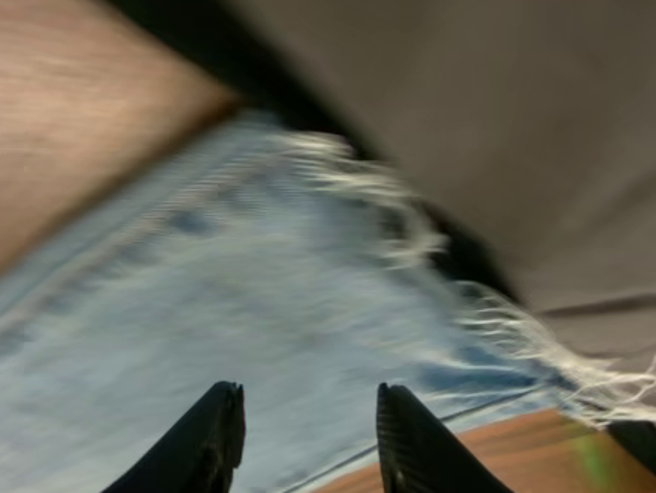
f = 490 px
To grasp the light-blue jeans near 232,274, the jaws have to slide left.
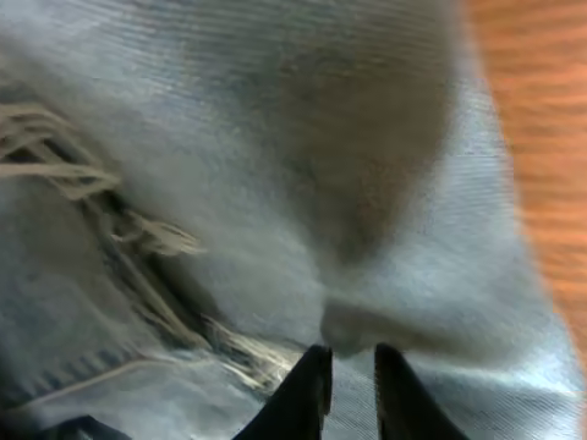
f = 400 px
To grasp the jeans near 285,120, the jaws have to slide left.
